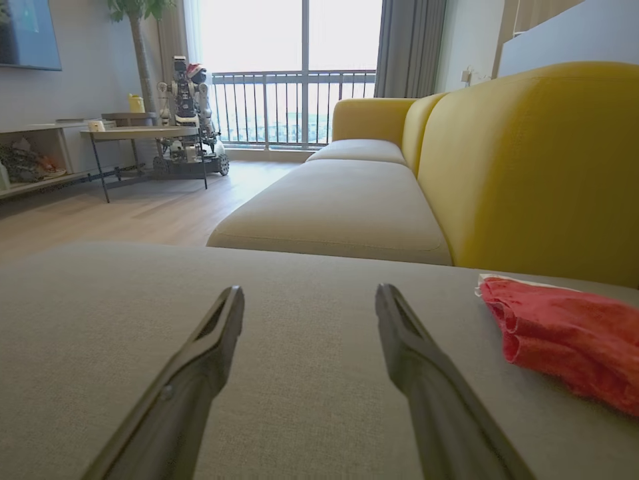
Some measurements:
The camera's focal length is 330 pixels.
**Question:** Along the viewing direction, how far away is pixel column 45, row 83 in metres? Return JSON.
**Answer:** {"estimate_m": 2.47}

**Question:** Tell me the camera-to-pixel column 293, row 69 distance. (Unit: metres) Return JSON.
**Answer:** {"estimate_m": 3.94}

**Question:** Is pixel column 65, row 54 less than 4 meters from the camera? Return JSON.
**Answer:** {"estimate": true}

